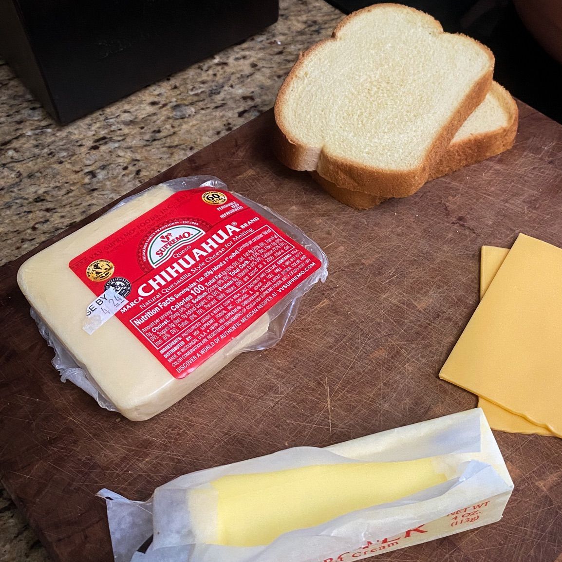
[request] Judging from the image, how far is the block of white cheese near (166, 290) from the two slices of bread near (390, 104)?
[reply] Around 145 mm.
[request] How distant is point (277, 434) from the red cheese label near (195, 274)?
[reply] Around 74 mm.
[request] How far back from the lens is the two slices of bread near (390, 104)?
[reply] Around 490 mm.
